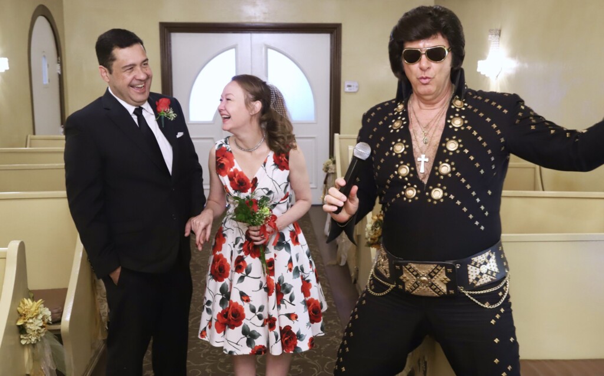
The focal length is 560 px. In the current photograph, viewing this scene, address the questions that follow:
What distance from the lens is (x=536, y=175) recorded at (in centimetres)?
442

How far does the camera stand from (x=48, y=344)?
2.19m

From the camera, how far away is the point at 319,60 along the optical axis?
26.0 feet

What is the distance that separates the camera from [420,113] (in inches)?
68.4

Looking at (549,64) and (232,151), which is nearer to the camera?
(232,151)

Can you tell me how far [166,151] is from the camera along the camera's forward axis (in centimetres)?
230

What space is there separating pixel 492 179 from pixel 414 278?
365 mm

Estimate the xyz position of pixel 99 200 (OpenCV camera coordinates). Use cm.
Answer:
(-77, 5, 214)

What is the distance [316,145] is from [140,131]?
5976 mm

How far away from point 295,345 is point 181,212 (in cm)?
72

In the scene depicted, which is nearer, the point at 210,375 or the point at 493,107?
the point at 493,107

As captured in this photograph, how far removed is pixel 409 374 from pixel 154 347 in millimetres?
1102

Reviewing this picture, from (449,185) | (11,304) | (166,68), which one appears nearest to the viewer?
(449,185)

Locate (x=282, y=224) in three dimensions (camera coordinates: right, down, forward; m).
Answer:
(-0.08, 0.15, 2.27)

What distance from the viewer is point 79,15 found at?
24.5ft

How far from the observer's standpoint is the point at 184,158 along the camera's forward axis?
7.85 ft

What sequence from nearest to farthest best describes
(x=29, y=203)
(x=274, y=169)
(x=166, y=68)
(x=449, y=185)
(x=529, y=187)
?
(x=449, y=185) < (x=274, y=169) < (x=29, y=203) < (x=529, y=187) < (x=166, y=68)

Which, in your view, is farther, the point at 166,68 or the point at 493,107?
the point at 166,68

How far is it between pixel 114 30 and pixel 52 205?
1.28 m

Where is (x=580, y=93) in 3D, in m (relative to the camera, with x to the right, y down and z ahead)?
(2.20, -0.75, 4.40)

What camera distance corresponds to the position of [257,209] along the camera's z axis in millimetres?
2152

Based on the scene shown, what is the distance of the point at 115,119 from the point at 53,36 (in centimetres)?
570

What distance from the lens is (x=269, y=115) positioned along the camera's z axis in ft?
7.61
